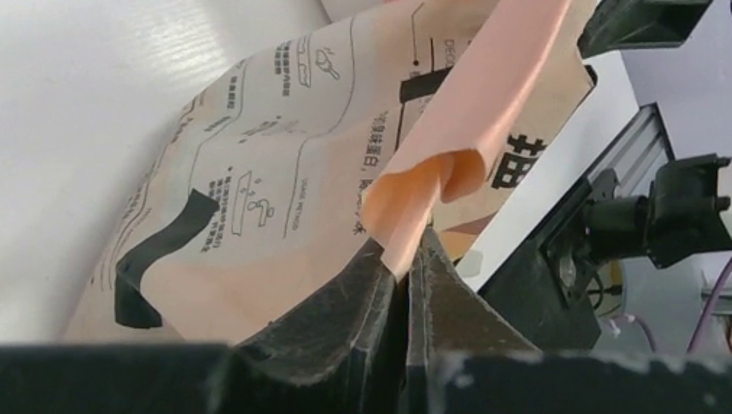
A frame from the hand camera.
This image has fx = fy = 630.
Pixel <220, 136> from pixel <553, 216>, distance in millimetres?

Approximately 421 mm.

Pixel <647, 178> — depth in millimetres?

About 794 mm from the camera.

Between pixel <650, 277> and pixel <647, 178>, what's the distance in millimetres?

Close to 136 mm.

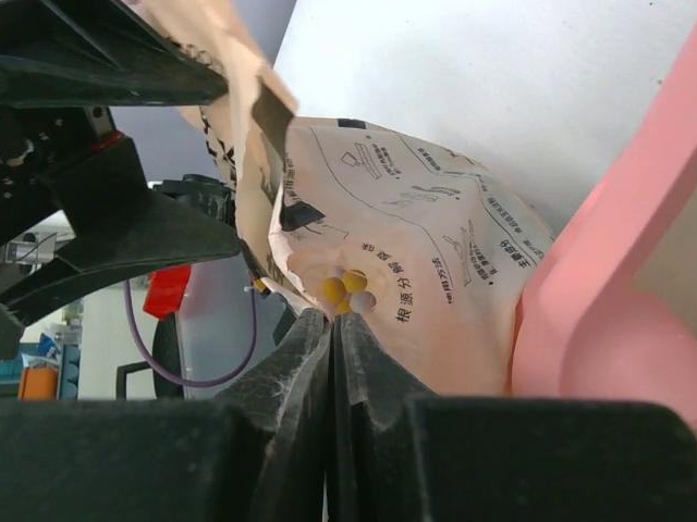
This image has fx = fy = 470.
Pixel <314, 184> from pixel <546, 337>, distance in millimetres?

Approximately 116 mm.

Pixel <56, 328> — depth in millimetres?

About 2682 mm from the camera.

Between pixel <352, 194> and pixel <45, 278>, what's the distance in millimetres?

Close to 161 mm.

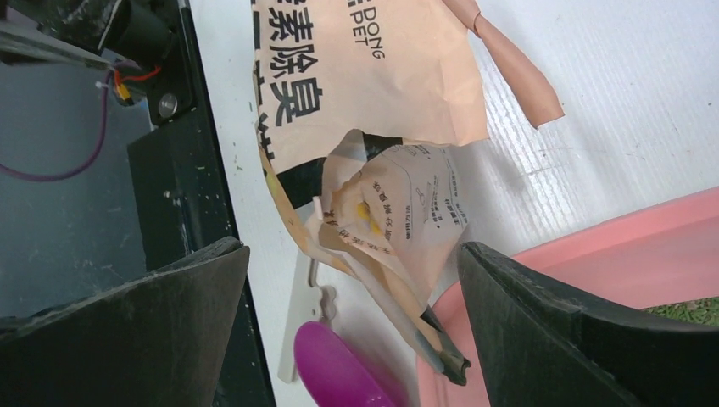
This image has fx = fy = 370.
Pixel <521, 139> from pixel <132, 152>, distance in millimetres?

Approximately 453 mm.

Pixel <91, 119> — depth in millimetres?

About 505 mm from the camera.

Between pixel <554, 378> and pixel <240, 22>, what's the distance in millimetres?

Close to 453 mm.

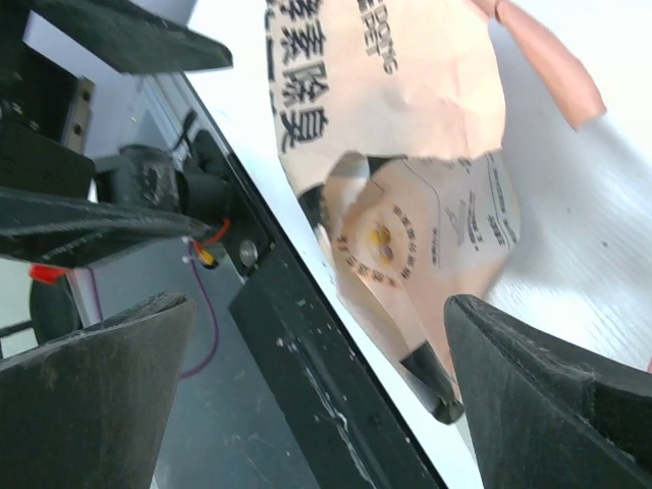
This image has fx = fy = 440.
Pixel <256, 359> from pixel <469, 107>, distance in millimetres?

Approximately 411 mm.

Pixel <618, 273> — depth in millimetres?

About 268 mm from the camera.

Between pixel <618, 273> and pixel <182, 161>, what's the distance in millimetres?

Close to 513 mm.

